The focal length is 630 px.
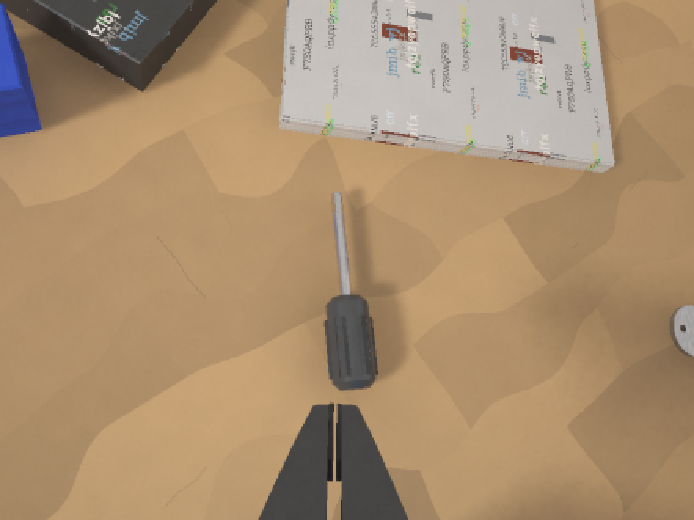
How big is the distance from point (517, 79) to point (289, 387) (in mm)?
205

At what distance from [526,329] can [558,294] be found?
27 mm

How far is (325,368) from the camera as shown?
11.11 inches

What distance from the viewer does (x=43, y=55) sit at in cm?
28.7

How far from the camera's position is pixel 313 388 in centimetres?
27.8

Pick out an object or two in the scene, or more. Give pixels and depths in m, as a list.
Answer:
- book [440, 49]: 0.332 m
- screwdriver [347, 321]: 0.270 m

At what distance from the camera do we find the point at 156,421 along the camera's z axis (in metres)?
0.259

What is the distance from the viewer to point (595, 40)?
36.2 centimetres

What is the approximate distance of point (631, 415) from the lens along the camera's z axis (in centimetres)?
31.4

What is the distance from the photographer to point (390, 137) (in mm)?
314

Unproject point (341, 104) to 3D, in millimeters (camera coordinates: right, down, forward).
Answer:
(-3, -77, 307)

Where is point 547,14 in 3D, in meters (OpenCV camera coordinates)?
(0.117, -0.143, 0.358)

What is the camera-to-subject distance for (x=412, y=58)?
0.326 metres

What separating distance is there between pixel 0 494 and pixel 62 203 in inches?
4.61
